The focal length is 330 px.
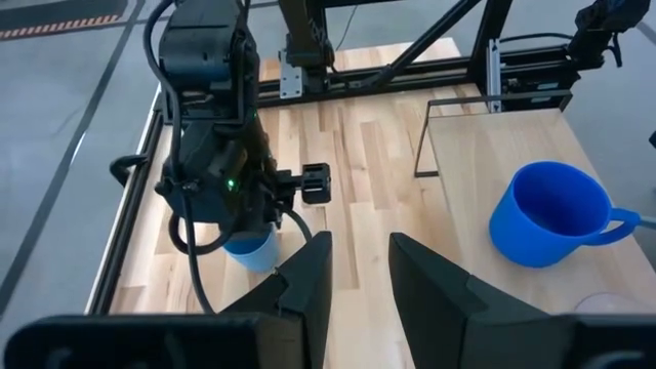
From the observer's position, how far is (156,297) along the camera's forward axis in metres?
0.54

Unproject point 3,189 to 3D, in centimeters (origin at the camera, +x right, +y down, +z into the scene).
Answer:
(-195.5, 0.4, 196.5)

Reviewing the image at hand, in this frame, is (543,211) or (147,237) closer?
(543,211)

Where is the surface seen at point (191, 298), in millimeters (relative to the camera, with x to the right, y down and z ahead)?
(-226, 179, 535)

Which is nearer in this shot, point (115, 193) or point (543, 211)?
point (543, 211)

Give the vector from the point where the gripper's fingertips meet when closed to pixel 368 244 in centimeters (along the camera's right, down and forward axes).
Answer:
(5.3, 7.5, 45.1)

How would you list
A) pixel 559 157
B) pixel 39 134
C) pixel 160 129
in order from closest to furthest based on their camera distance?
pixel 559 157
pixel 160 129
pixel 39 134

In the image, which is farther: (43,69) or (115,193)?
(43,69)

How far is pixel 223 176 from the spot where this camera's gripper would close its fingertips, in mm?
194

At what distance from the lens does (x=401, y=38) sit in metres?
2.24

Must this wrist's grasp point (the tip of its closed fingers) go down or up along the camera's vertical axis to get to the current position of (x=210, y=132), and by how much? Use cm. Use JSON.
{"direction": "up", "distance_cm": 6.6}

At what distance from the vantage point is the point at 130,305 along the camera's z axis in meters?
0.54

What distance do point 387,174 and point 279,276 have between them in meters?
0.58

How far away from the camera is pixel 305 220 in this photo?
1.958ft

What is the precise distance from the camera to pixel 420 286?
7.7 centimetres

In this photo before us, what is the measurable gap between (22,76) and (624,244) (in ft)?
12.29

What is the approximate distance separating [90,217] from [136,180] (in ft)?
4.67

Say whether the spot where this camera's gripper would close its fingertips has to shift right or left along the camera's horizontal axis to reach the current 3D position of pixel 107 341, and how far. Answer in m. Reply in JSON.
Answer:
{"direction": "left", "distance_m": 0.035}

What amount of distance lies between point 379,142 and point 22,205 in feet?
7.29

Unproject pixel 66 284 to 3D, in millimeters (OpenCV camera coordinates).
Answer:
(-1267, 459, 1571)

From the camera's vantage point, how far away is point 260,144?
34.7 centimetres

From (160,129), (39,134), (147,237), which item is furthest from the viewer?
(39,134)

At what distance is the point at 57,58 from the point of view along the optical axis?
2.75m

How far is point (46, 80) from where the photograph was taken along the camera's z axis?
2.59 m

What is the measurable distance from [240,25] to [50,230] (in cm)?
209.1

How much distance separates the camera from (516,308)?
60 millimetres

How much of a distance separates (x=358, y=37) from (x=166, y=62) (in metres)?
2.26
